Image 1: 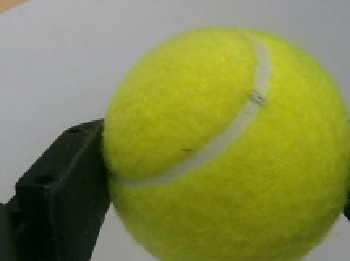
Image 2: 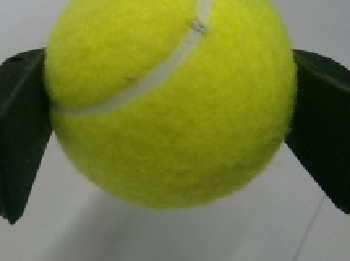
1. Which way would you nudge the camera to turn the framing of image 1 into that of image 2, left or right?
right
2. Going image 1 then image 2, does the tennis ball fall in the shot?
no
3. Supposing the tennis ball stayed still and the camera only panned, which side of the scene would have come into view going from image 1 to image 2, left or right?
right
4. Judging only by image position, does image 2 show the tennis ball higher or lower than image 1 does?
higher
